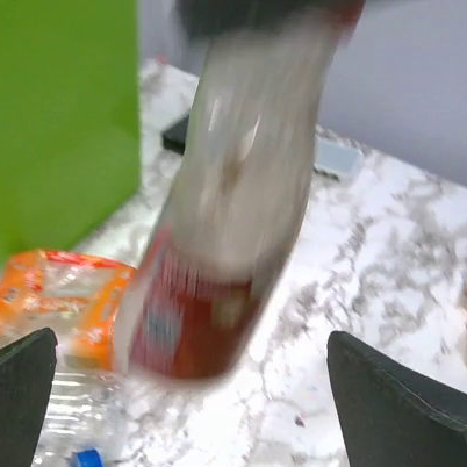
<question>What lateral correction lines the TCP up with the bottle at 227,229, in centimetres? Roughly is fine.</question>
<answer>Right: 1 cm.</answer>
